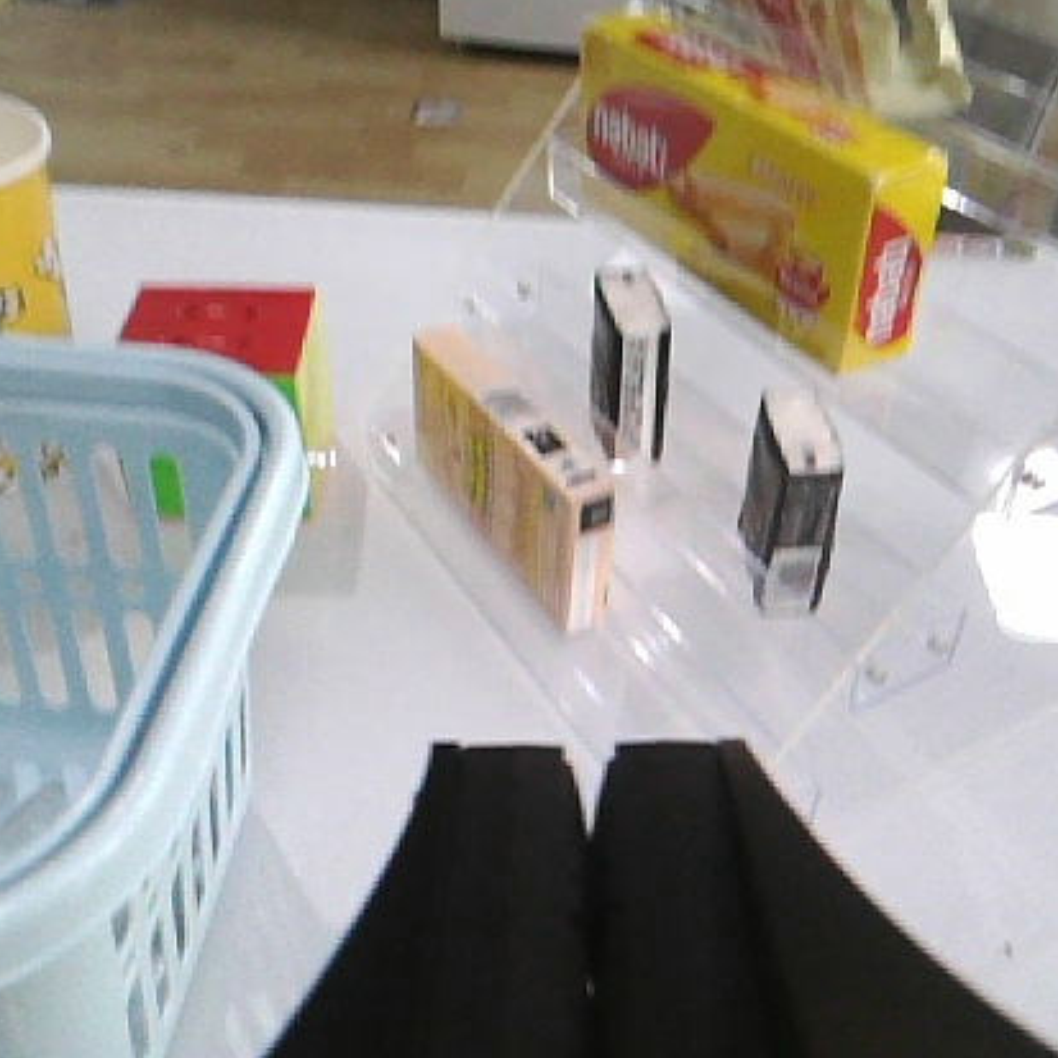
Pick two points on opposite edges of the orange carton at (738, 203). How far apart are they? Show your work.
Real size ≈ 8.8 cm
Endpoints: (702, 274), (802, 84)
Apparent size = √((802 − 702)² + (274 − 84)²) = 215 px
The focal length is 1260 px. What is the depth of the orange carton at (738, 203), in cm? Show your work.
Depth = focal length × real size / apparent size = 1260 × 8.8 / 215 = 51.6 cm
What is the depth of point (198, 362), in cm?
41.5
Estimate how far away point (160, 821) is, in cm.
28.5
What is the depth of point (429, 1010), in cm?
8.0
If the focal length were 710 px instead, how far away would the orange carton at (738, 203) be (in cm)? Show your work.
Depth = focal length × real size / apparent size = 710 × 8.8 / 215 = 29.1 cm
